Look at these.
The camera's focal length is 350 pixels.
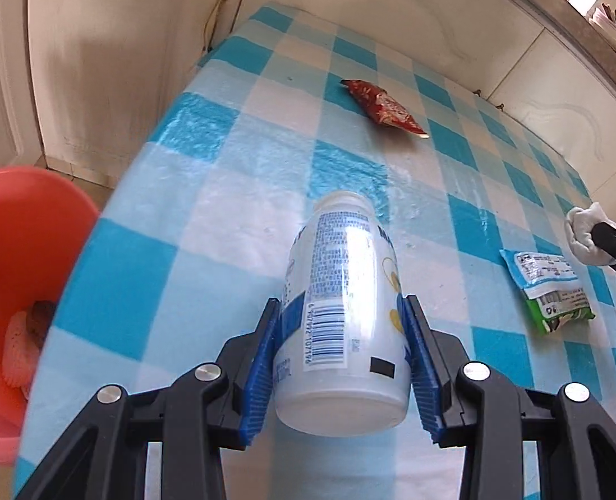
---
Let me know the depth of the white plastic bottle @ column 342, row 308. 9.3 cm
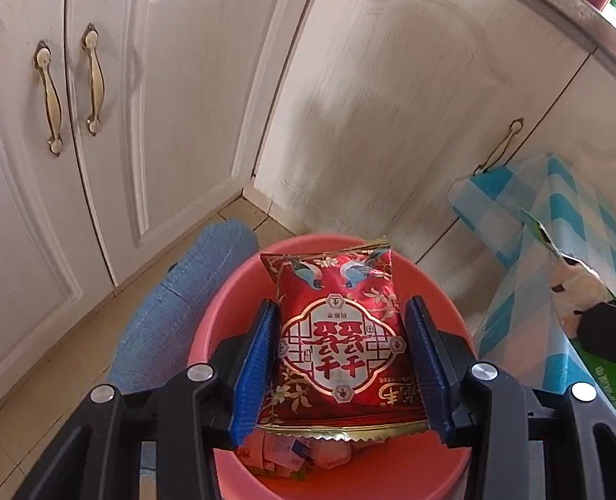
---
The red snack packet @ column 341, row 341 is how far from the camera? 10.8 cm
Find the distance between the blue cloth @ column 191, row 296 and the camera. 23.7 cm
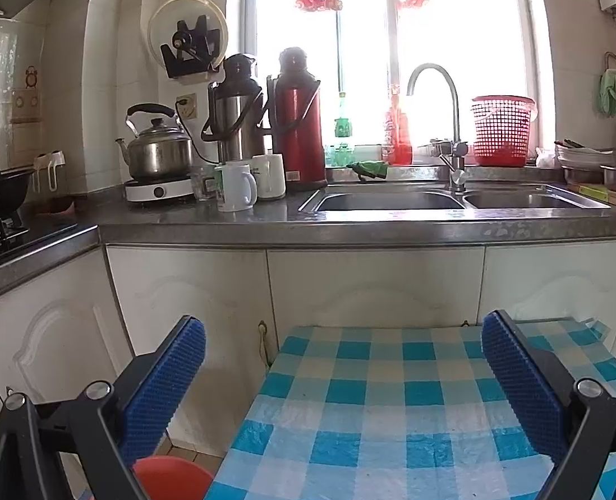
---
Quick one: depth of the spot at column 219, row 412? 81.6 cm
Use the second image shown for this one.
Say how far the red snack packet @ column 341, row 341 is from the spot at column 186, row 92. 43.4 cm
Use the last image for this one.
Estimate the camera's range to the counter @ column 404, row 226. 55.6 cm
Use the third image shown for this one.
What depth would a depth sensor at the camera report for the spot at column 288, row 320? 67.9 cm
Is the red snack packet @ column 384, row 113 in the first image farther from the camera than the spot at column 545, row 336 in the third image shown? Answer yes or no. no
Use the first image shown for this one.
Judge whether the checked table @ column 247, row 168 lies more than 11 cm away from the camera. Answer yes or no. yes
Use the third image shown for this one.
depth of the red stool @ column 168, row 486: 42.6 cm
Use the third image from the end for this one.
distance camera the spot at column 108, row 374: 11.1 cm
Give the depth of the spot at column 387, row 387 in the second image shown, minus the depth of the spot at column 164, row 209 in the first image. -5.9 cm
